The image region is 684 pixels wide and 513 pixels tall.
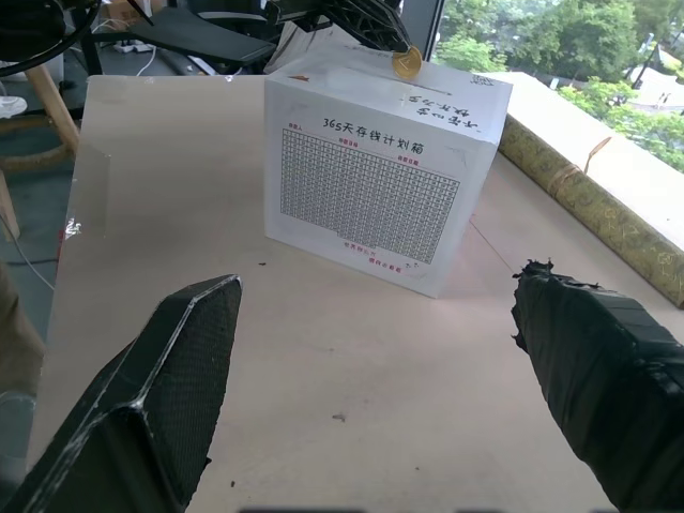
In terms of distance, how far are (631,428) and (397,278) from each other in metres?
0.29

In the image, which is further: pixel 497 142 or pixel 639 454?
pixel 497 142

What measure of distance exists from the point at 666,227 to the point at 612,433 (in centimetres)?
43.4

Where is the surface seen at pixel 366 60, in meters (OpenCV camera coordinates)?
(0.020, -0.155, 0.336)

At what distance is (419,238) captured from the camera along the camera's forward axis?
0.33 metres

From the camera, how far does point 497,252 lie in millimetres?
408

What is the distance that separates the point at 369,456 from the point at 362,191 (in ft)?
0.60

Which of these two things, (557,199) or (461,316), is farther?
(557,199)

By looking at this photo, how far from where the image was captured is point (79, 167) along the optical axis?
0.41m

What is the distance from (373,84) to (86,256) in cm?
25.8

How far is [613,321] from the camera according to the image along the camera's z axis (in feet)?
0.23

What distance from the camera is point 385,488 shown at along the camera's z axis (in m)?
0.24

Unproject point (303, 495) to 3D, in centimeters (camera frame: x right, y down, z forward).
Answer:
(-2.1, 13.0, 23.0)

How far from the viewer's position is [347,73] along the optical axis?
31.3cm

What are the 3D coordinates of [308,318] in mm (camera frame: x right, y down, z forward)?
(-25, 47, 320)

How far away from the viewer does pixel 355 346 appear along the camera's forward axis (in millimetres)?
307

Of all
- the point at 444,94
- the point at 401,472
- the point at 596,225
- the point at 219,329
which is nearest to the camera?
the point at 219,329

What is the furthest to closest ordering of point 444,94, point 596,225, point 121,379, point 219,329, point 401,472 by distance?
point 596,225, point 444,94, point 401,472, point 219,329, point 121,379

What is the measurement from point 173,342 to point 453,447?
0.789ft

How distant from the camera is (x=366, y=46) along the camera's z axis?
359 mm

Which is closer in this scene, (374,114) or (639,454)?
(639,454)

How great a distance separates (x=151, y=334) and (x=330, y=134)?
0.848ft

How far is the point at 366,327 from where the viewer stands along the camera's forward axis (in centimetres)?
32.2
